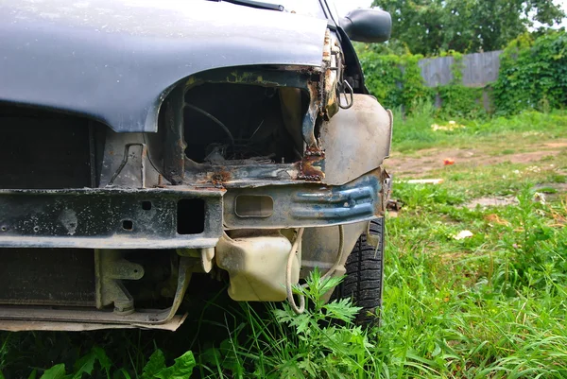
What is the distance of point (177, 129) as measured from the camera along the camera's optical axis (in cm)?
157

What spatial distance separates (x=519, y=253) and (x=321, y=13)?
1.60 m

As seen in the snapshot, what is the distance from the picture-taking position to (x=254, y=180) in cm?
160

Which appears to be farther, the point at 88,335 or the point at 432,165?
the point at 432,165

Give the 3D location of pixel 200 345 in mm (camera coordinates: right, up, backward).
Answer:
(-323, -608, -2125)

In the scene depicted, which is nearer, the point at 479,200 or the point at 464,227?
the point at 464,227

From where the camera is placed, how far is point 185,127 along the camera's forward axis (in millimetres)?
1973

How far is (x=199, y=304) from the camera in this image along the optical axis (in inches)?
82.1

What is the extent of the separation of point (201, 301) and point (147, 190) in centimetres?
83

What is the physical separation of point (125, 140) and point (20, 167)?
38cm

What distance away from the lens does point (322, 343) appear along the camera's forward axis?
5.82 feet

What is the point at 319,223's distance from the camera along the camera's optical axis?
1.63 metres

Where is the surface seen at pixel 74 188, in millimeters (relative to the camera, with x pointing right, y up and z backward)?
(-588, 3, -1529)

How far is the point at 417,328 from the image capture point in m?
2.16

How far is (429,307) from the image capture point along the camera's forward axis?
2330 mm

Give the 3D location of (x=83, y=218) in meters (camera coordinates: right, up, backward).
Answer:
(-0.52, -0.08, -1.42)

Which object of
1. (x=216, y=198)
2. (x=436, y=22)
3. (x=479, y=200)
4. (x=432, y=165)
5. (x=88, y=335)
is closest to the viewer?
(x=216, y=198)

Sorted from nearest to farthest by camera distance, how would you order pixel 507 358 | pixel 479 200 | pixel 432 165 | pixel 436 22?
pixel 507 358 < pixel 479 200 < pixel 432 165 < pixel 436 22

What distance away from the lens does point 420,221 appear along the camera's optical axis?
3.99 meters

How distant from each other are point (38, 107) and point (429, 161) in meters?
7.57

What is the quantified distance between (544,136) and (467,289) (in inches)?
346

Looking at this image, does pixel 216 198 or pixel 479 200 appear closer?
pixel 216 198

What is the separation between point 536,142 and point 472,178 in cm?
439
